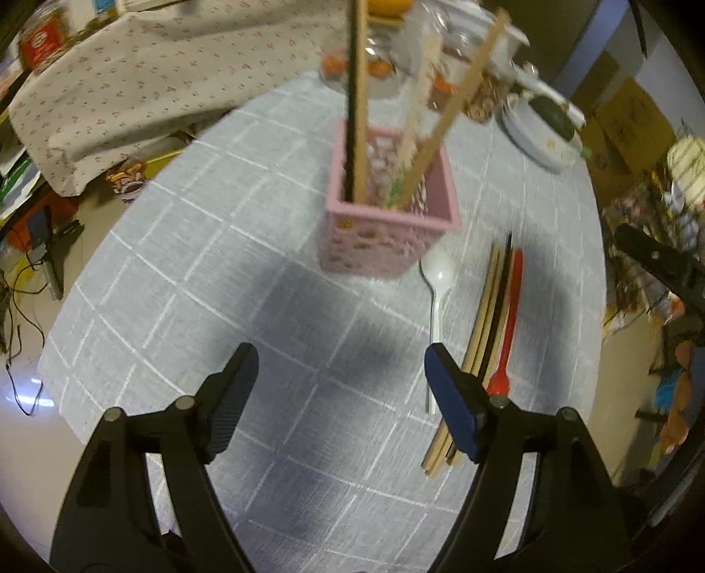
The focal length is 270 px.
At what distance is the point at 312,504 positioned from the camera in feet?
0.511

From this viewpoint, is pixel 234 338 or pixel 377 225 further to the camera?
pixel 234 338

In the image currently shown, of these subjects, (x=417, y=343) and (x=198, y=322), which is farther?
(x=417, y=343)

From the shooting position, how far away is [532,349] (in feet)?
0.747

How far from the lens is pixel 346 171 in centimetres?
17.1

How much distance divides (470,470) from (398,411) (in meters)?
0.100

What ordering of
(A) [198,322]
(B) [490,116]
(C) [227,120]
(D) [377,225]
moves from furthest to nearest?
1. (B) [490,116]
2. (C) [227,120]
3. (A) [198,322]
4. (D) [377,225]

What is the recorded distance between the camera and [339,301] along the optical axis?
0.719ft

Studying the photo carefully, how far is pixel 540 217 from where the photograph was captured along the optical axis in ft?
0.983

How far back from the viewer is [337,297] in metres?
0.220

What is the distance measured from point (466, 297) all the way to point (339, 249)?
137 mm

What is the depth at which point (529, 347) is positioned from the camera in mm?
228

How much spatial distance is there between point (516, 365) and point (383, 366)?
14.4cm

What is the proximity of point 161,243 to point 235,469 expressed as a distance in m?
0.207

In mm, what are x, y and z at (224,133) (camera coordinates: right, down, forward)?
(-138, -172, 268)

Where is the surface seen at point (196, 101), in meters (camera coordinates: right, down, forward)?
(-0.278, -0.341, 0.383)

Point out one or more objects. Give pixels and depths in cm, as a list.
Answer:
- white plastic spoon [435,282]: 22.9 cm
- pink perforated holder [388,225]: 14.9 cm
- red spoon [508,326]: 23.0 cm

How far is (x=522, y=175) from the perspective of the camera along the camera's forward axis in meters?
0.325
